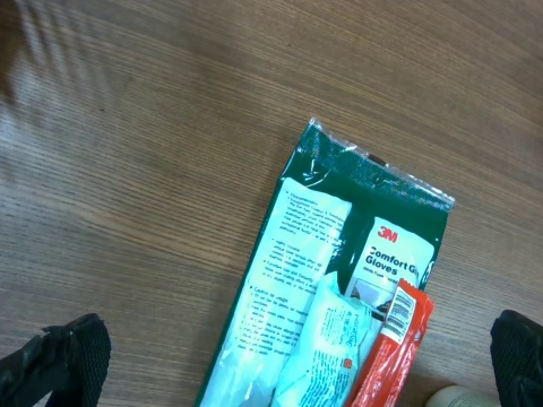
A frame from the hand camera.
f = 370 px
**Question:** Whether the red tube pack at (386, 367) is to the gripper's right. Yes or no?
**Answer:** Yes.

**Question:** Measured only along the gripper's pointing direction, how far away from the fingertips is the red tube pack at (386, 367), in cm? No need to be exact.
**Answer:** About 8 centimeters.

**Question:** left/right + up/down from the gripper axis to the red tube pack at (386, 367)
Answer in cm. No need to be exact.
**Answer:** 5 centimeters right; 11 centimeters down.

